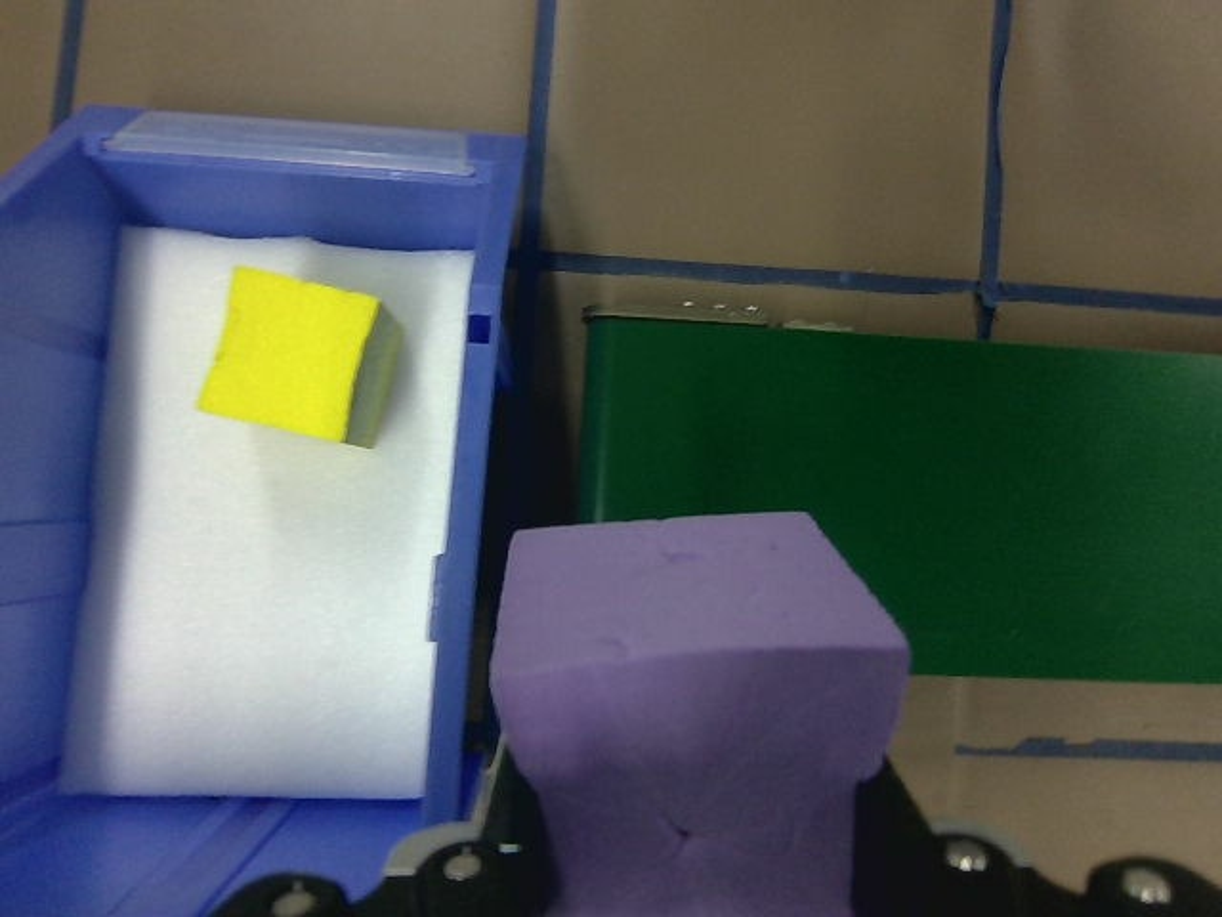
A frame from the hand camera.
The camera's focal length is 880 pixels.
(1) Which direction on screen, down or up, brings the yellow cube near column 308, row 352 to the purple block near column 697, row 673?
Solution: down
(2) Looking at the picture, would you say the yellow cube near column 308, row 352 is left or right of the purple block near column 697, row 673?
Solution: left
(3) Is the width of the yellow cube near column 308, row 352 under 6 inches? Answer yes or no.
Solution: yes
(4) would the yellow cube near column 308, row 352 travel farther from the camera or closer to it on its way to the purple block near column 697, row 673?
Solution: closer
